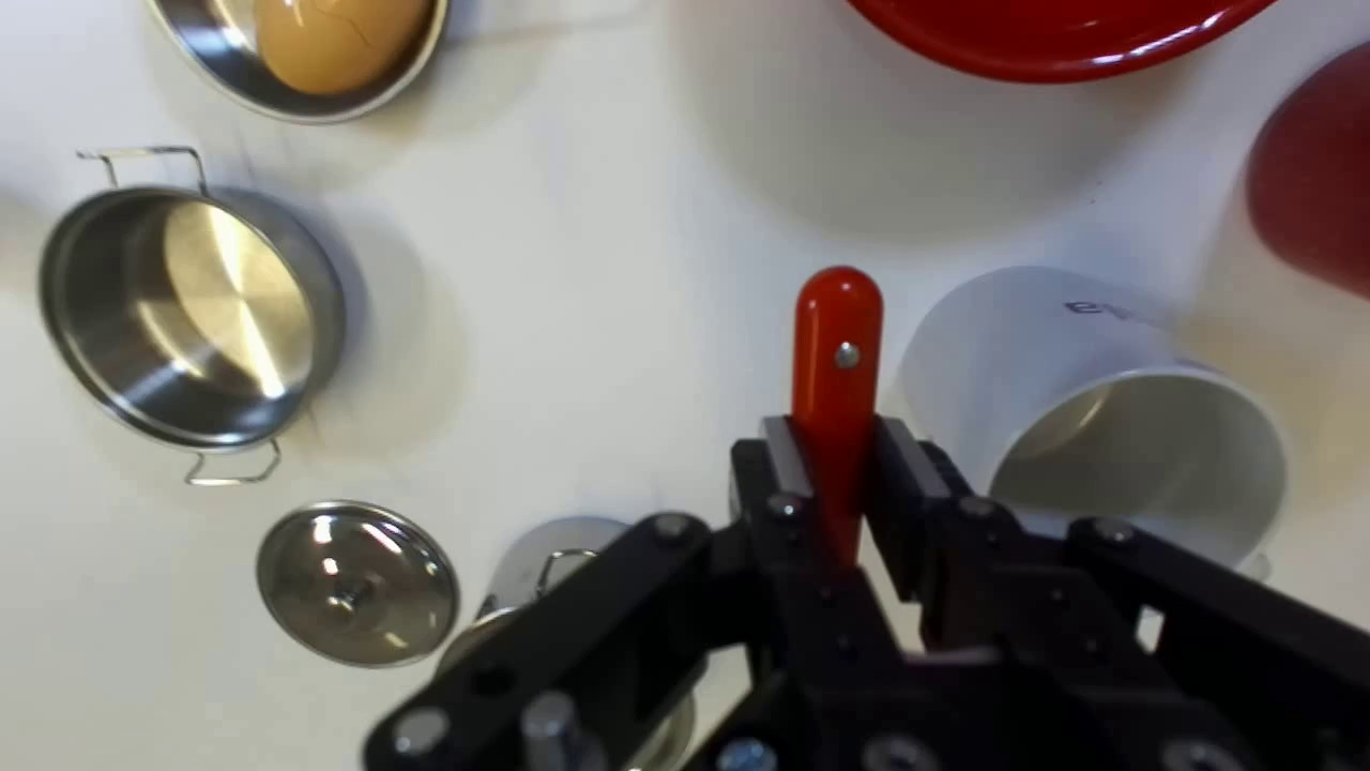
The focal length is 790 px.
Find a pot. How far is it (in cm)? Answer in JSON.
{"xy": [187, 280], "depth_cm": 30.7}
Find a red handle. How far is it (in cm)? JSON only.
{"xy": [839, 312], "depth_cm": 15.3}
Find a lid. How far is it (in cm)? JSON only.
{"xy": [354, 571], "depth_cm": 35.8}
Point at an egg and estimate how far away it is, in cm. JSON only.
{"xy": [330, 41], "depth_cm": 23.7}
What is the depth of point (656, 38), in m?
0.264
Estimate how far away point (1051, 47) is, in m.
0.214
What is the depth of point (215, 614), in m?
0.381
